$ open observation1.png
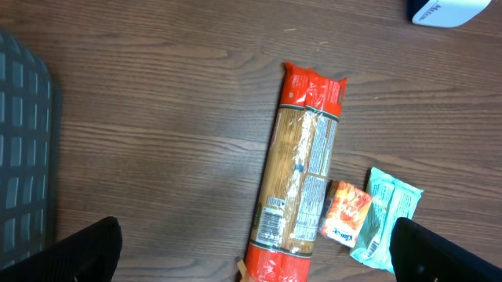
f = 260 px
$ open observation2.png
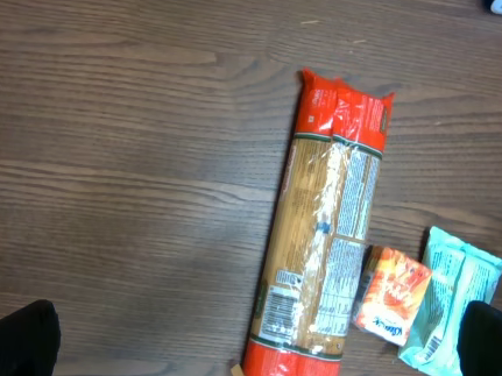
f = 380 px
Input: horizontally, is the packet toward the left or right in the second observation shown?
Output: right
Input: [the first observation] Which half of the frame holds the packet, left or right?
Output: right
